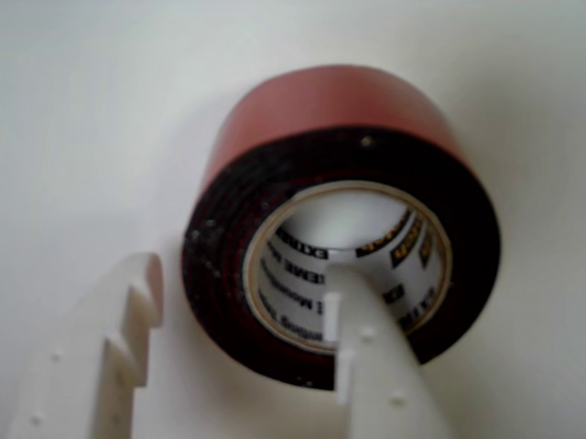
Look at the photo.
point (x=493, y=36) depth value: 10.8 centimeters
